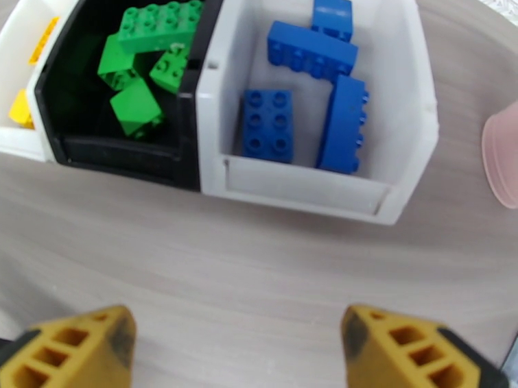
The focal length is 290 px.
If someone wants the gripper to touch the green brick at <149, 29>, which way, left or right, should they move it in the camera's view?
Left
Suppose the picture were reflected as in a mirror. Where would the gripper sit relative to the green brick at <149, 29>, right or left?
Left
